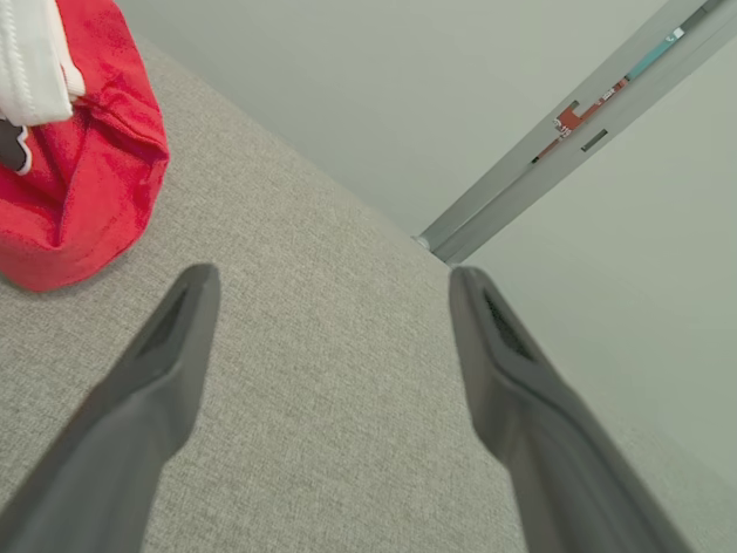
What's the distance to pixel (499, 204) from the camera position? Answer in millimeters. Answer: 771 mm.
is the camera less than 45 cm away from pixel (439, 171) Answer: Nope.
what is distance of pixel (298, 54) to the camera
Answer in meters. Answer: 0.675 m.
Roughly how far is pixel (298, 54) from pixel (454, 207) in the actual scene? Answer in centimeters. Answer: 28.4 cm.
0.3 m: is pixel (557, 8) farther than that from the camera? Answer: Yep.
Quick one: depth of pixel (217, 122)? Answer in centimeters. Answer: 38.1 cm.
